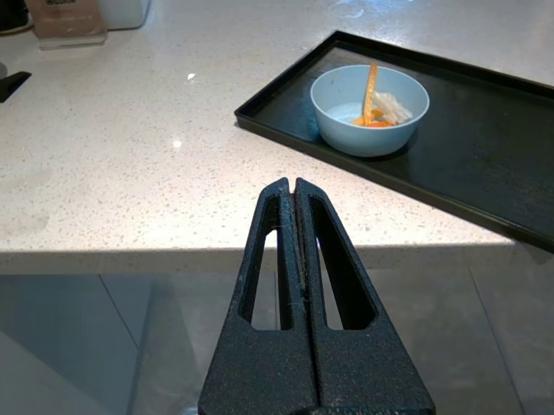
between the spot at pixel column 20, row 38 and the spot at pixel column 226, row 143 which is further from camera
The spot at pixel column 20, row 38 lies farther out.
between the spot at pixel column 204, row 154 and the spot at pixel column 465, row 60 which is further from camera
The spot at pixel column 465, row 60 lies farther out.
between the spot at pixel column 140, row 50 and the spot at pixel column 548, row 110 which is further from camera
The spot at pixel column 140, row 50 lies farther out.
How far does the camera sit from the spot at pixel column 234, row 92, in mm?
Maybe 565 mm.
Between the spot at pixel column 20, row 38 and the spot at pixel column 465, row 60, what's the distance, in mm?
roughly 661 mm
